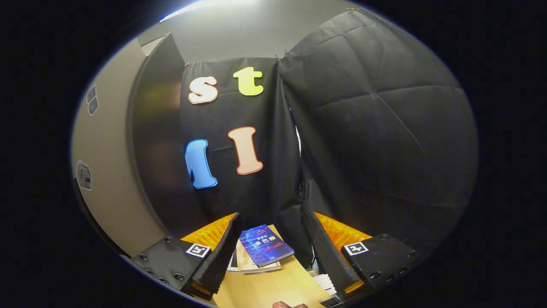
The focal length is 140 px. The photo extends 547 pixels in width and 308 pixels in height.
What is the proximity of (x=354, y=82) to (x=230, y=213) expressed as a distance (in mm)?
1030

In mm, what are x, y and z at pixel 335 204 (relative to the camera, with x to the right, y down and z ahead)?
(326, 287, 637)

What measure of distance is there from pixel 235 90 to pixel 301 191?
0.898 meters

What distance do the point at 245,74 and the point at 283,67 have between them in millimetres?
278

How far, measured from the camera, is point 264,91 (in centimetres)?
85.8

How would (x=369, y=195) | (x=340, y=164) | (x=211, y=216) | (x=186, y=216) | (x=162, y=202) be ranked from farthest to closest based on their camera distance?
(x=211, y=216)
(x=340, y=164)
(x=369, y=195)
(x=186, y=216)
(x=162, y=202)

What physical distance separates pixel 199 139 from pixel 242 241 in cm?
65.9

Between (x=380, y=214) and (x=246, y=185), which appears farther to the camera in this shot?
(x=246, y=185)

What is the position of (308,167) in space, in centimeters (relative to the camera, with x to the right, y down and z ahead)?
(21.4, 7.1, 84.1)

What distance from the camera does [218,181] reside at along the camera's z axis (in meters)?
0.768

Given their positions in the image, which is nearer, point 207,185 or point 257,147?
point 207,185

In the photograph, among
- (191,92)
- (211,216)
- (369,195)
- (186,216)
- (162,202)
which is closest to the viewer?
(162,202)

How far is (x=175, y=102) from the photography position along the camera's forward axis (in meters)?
0.397

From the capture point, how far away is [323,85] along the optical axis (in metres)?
0.511

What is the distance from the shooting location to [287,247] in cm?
45.0

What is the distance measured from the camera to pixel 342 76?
0.402 metres

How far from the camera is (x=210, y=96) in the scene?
2.334 ft

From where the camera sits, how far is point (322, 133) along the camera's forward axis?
63.3 centimetres

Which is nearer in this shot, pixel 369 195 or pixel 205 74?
pixel 369 195

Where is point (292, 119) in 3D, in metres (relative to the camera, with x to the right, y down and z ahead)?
(0.116, -0.274, 0.858)

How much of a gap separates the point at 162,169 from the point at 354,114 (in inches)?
25.68

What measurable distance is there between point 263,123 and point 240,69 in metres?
0.513

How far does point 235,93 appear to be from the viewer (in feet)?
2.572
